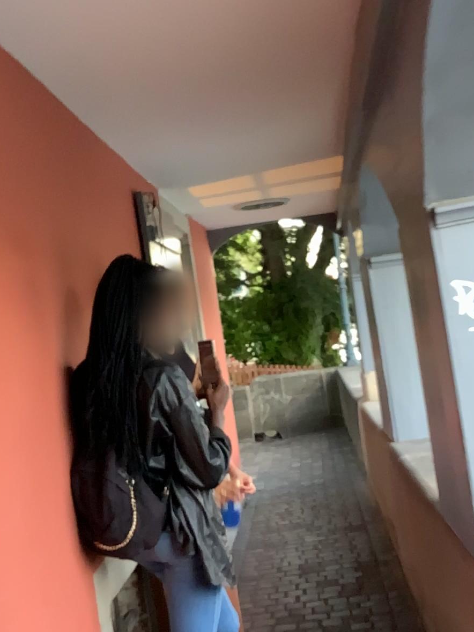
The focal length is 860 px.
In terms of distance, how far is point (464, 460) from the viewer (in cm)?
211

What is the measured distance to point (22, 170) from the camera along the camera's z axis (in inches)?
87.7

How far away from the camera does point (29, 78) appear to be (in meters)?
2.47

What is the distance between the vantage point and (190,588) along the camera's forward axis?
7.64 feet

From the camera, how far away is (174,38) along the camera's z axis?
7.68 ft

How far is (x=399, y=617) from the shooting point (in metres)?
3.79

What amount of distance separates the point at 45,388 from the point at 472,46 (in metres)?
1.27

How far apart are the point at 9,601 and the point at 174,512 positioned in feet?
2.07

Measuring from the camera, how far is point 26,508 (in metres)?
1.90

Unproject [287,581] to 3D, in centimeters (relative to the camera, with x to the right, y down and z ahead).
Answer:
(27, 142, 456)

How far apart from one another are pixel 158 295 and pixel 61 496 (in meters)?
0.63

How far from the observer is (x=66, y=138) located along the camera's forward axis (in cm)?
277

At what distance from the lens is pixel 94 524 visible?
2.20m

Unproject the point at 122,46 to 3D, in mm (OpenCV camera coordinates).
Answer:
(-304, -716, 2350)

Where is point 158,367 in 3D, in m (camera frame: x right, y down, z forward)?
(-0.20, 0.14, 2.26)

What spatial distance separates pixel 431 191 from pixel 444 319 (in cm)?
37

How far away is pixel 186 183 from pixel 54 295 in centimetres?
243
